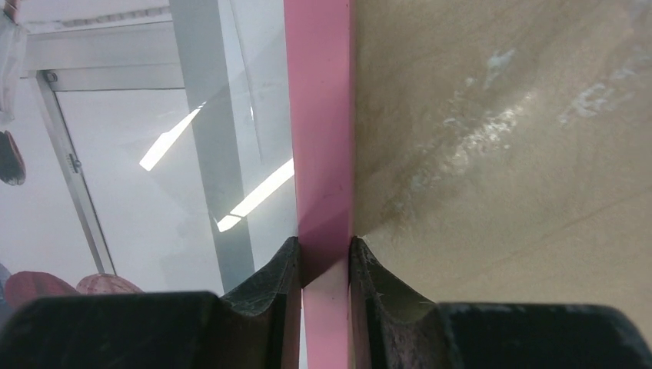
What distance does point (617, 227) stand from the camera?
0.458 feet

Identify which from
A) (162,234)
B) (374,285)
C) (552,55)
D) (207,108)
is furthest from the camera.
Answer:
(162,234)

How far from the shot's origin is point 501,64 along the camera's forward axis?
12.0 cm

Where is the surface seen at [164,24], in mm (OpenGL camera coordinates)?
(-64, 63, -126)

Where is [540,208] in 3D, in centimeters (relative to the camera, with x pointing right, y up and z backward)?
(8.8, -0.8, -14.1)

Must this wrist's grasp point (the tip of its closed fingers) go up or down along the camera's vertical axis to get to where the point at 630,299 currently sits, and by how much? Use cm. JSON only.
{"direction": "down", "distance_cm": 2.5}

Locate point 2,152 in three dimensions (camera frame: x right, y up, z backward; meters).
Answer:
(-0.161, 0.018, -0.161)

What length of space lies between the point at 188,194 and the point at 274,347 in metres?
0.105

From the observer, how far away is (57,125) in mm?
151

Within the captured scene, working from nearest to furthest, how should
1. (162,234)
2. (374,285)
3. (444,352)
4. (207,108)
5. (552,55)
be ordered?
(444,352) < (374,285) < (552,55) < (207,108) < (162,234)

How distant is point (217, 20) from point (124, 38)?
4.1cm

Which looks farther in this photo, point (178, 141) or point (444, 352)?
point (178, 141)

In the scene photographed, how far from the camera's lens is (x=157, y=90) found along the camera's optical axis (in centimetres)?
13.7

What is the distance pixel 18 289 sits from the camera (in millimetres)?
201

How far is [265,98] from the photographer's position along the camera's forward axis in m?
0.132

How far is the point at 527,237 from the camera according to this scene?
147 mm

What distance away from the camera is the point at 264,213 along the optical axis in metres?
0.155

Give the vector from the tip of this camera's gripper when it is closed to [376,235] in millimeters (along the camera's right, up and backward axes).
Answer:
(22, 4, -8)

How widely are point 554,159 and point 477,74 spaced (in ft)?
0.154

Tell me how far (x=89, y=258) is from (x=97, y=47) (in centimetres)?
11.4

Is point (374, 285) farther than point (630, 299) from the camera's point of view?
No

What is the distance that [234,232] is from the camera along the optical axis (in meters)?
0.162

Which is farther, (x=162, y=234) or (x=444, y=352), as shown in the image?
(x=162, y=234)

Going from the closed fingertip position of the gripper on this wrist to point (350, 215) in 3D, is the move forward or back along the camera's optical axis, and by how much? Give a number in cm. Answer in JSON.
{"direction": "back", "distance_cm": 2.1}

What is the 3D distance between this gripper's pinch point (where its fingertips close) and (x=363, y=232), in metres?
0.019

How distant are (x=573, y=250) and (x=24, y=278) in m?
0.295

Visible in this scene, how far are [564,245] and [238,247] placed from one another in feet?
0.493
